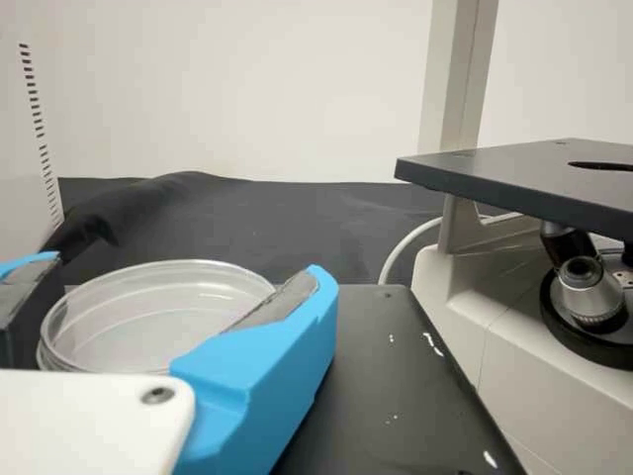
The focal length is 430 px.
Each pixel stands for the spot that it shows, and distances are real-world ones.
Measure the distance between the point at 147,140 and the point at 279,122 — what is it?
332 mm

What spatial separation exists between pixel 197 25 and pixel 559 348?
38.80 inches

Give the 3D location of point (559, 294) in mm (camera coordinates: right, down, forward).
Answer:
(123, 30, 222)

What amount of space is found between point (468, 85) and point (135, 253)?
0.453 meters

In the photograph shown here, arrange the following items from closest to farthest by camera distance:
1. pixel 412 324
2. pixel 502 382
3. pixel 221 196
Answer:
pixel 412 324, pixel 502 382, pixel 221 196

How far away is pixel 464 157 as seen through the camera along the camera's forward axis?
25.3 centimetres

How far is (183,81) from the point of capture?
3.306 ft

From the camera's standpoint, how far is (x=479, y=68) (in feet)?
0.987

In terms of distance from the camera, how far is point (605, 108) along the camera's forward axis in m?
0.927

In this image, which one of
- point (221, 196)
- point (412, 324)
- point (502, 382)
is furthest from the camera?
point (221, 196)

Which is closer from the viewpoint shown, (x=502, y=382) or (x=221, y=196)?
(x=502, y=382)

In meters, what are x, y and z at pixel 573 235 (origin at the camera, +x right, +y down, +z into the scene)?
(0.127, -0.001, 0.216)

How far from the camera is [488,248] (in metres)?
0.281

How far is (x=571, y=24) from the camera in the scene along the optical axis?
876 millimetres

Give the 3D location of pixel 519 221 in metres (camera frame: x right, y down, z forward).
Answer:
(0.137, -0.010, 0.294)

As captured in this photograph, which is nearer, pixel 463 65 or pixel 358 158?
pixel 463 65

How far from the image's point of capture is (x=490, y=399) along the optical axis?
257mm

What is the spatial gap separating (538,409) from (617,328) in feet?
0.202

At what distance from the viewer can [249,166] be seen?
3.511ft

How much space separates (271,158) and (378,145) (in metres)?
0.261

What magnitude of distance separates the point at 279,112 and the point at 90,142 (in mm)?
480

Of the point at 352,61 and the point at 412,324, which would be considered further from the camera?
the point at 352,61

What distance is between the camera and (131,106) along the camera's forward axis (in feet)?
3.406
